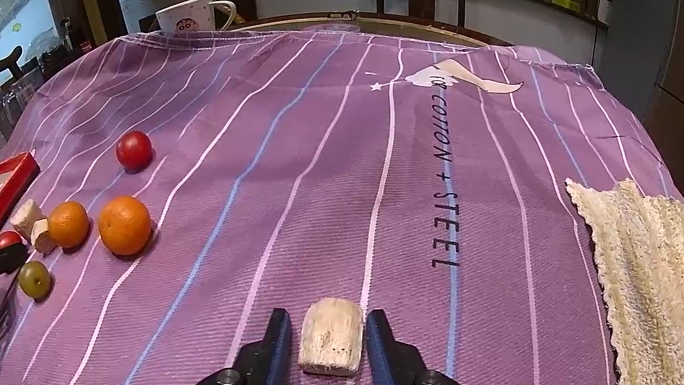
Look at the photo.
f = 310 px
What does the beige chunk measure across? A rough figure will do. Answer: I'd estimate 23 mm.
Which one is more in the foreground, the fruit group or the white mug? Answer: The fruit group is nearer the lens.
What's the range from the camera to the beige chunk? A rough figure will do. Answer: 109 mm, roughly.
